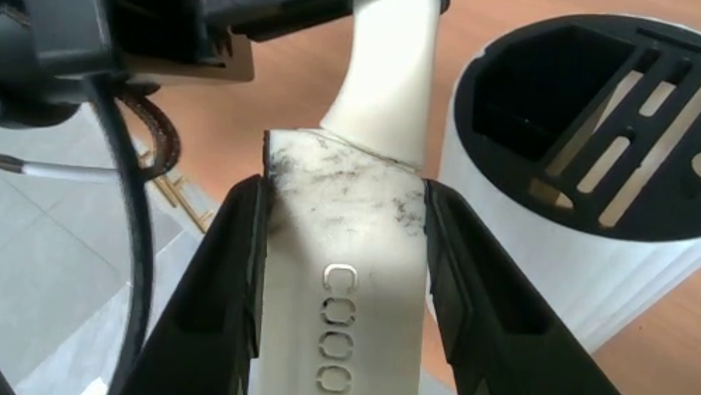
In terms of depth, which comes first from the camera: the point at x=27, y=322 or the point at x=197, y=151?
The point at x=197, y=151

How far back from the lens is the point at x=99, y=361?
148.9 centimetres

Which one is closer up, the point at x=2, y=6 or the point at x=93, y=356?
The point at x=2, y=6

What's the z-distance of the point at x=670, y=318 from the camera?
35.7 centimetres

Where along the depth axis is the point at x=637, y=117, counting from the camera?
22.5 centimetres

